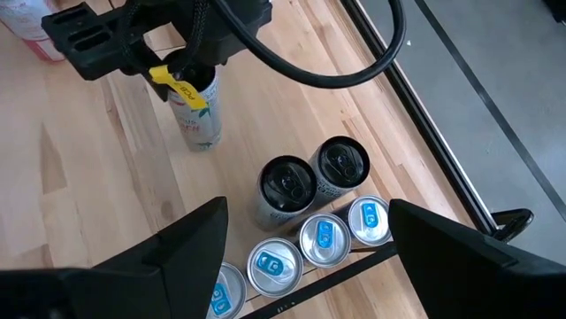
Prompt: How far does the camera sit from the lid at <325, 239>? In cm, please. Answer in a sentence.
Response: It's roughly 27.8 cm from the lens.

Prompt: What's the camera's distance to the black-topped can at <339, 160>? In cm, please. Tell me briefly.
Response: About 28.7 cm from the camera.

Prompt: Does the lid at <325, 239> surpass 9 cm in width?
Response: no

Prompt: i need the depth for the red canned beverage at <22, 23>
In cm, please. Tell me briefly.
Response: Approximately 39.3 cm.

Prompt: Next, the distance between the lid at <325, 239> and the black-topped can at <339, 160>. In cm, please. Answer in a sentence.
Response: The distance is about 7.8 cm.

